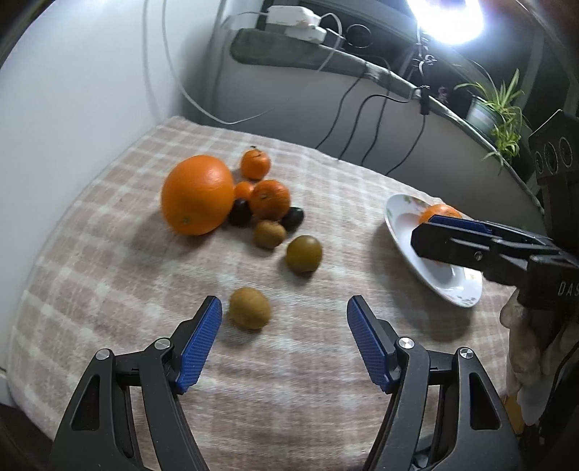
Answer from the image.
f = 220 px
* **more distant of point (314, 296) / point (330, 261):** Point (330, 261)
* **the checked cloth seen at (109, 290) depth:** 13 cm
* **depth to point (211, 169):** 16 cm
* **the large orange seen at (197, 195) camera range:** 15 cm
* **less depth (point (314, 384) vs point (243, 97)):** Point (314, 384)
* **measured distance the checked cloth seen at (109, 290) to the large orange seen at (197, 195):** 10 cm
* **farthest of point (330, 252) and point (331, 138):** Point (331, 138)
